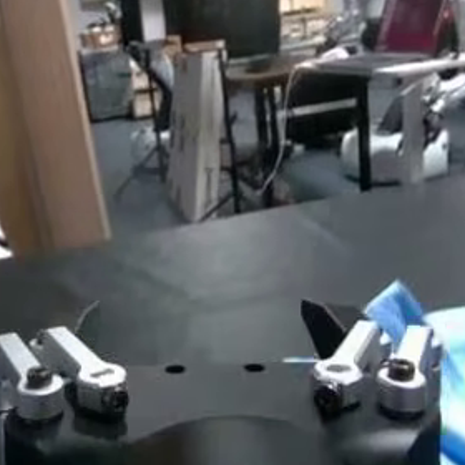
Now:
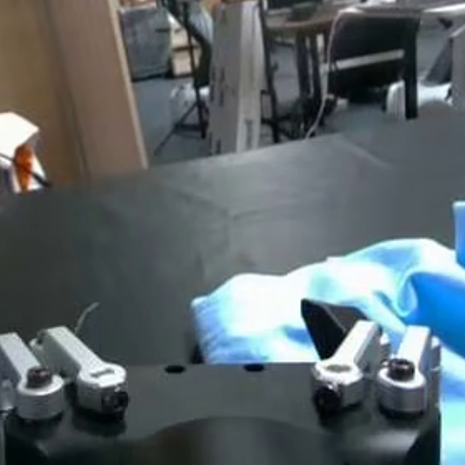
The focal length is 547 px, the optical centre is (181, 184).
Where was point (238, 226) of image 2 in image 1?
[197, 312]
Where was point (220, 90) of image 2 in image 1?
[180, 136]
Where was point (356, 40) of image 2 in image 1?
[311, 91]
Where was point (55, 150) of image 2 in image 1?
[13, 201]
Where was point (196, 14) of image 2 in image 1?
[158, 60]
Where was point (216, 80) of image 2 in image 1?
[177, 126]
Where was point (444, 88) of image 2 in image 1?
[395, 139]
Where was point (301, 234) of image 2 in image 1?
[259, 322]
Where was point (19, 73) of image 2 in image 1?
out of view
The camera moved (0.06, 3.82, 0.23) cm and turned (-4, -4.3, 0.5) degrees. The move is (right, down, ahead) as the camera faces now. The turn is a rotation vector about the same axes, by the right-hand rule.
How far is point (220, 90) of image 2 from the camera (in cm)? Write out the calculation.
Same point in image 1: (180, 136)
Lens distortion: small
Corrected for the turn = (180, 136) rotated by (4, 4.3, -0.5) degrees = (221, 97)
Shift in y = 97 - 90 = 7 px, too small to triangulate
Depth ≈ 291.3 cm
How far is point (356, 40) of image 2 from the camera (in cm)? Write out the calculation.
Same point in image 1: (311, 91)
Lens distortion: small
Corrected for the turn = (311, 91) rotated by (4, 4.3, -0.5) degrees = (357, 47)
Shift in y = 47 - 40 = 7 px, too small to triangulate
Depth ≈ 372.8 cm
